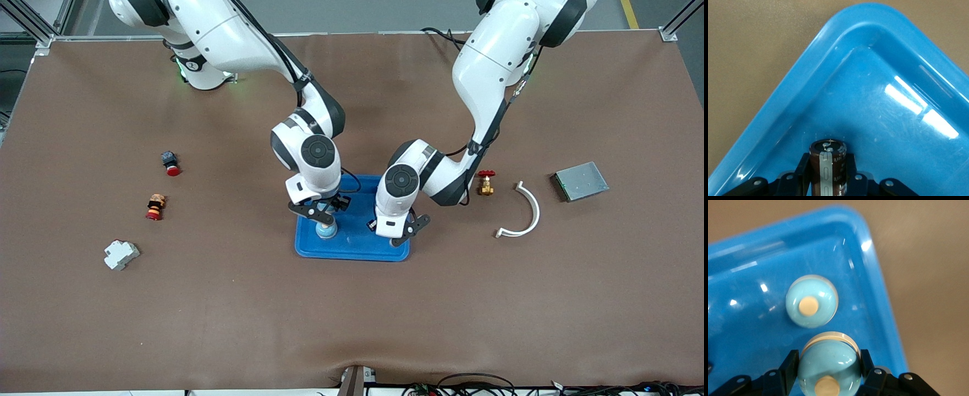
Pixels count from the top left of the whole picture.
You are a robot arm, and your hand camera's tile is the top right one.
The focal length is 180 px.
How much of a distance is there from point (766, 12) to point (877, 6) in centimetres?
8.8

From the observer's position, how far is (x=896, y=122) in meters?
0.153

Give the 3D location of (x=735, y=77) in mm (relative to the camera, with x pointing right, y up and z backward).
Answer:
(-87, 17, -151)

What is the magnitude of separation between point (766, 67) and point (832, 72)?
0.056 m

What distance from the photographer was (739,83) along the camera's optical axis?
15.2 cm

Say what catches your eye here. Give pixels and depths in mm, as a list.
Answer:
- tray floor [883, 128]: 154 mm
- dark-brown capacitor [826, 173]: 129 mm

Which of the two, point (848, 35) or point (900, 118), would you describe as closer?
point (848, 35)

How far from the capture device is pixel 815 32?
14.3 cm

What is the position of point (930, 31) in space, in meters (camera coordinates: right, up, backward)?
(0.074, 0.053, -0.142)

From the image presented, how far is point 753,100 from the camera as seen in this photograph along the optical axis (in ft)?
0.505

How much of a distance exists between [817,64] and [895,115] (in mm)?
81

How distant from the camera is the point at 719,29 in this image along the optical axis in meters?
0.144

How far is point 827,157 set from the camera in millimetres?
127

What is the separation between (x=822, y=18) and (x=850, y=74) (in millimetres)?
49

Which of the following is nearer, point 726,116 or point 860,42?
point 860,42

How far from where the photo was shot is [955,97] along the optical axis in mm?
125

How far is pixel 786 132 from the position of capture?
0.506ft
